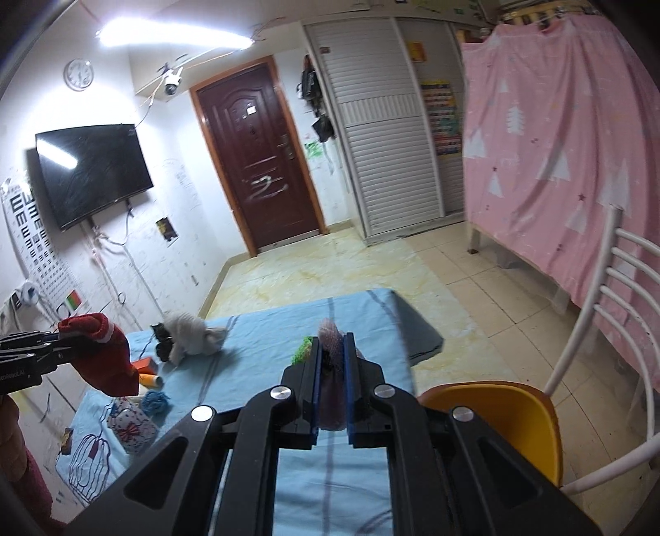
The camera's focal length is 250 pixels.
For the log: distance between the spot at (152, 226) and the spot at (381, 76) (m)? Answer: ~2.07 meters
What is the range offset of the spot at (284, 227) behind the spot at (381, 76) (m)? Answer: 1.22 meters more distance.
Which one is closer to the lens, the spot at (296, 297) or the spot at (286, 133), in this image? Answer: The spot at (296, 297) is the nearer one.
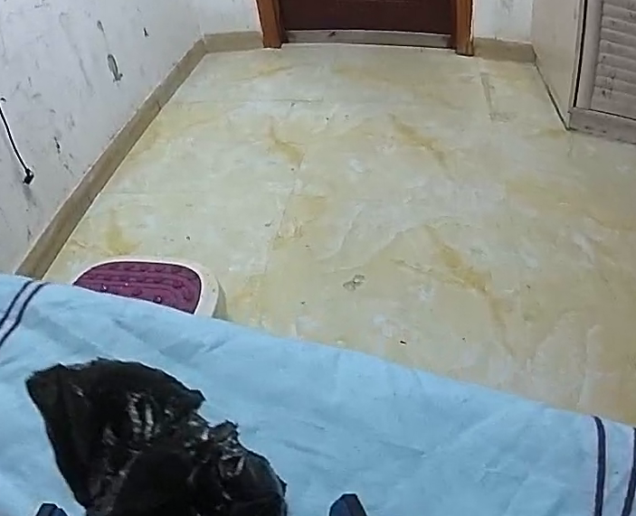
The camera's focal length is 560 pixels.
For the log: distance between the spot at (68, 223) and the spot at (517, 23) (m)? Answer: ~1.96 meters
What is the range offset of the spot at (517, 23) behind the spot at (68, 223) (m)? Answer: 0.70 meters more distance.
Which one is closer to the lens, the spot at (32, 362) or the spot at (146, 243), in this image? Answer: The spot at (32, 362) is the nearer one.
